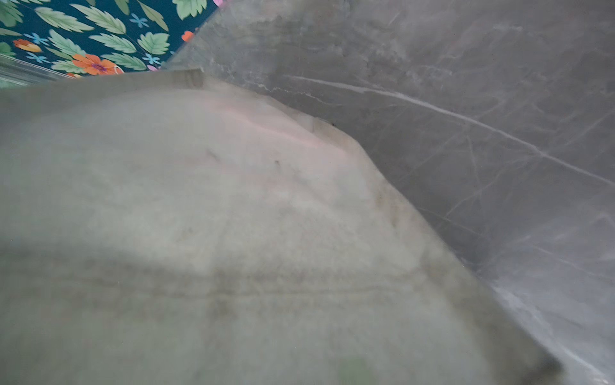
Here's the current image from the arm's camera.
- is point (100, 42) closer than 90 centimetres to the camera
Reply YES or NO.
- YES.
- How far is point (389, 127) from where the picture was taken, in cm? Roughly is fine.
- 21 centimetres.
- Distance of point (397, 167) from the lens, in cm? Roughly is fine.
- 20 centimetres.
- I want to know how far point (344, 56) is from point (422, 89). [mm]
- 94 millimetres.
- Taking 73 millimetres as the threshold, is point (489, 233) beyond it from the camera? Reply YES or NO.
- YES.
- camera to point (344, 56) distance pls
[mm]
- 238 millimetres.
